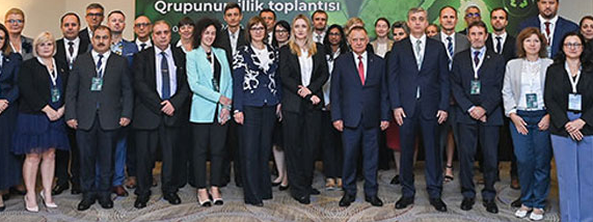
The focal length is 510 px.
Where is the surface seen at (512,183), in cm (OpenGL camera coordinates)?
(194, -65, -451)

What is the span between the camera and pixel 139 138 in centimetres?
399

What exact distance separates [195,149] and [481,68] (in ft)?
7.39

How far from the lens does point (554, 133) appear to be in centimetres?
322

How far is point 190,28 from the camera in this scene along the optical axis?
12.8 feet

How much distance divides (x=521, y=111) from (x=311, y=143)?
164 centimetres

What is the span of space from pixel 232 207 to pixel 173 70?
1.15 meters

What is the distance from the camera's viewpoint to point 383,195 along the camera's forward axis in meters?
4.29

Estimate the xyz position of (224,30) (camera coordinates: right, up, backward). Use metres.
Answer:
(-0.64, 0.73, -4.59)

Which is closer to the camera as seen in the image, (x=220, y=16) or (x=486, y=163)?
(x=486, y=163)

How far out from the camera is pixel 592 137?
3101mm

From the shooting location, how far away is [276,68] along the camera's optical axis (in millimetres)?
3974

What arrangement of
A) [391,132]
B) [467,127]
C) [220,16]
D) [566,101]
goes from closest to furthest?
1. [566,101]
2. [467,127]
3. [391,132]
4. [220,16]

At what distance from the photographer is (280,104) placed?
160 inches

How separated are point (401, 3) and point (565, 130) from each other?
3.83m

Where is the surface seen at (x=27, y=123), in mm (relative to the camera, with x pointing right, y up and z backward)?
(-1979, -94, -3832)

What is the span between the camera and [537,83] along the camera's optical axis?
3368 millimetres

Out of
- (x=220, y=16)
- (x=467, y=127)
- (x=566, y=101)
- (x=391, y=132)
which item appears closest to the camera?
(x=566, y=101)

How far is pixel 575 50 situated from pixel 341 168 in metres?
2.28

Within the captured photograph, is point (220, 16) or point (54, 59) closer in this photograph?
point (54, 59)

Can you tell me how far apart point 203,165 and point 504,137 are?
347 cm

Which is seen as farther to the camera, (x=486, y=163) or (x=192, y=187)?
(x=192, y=187)

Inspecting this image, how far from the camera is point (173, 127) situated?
400cm
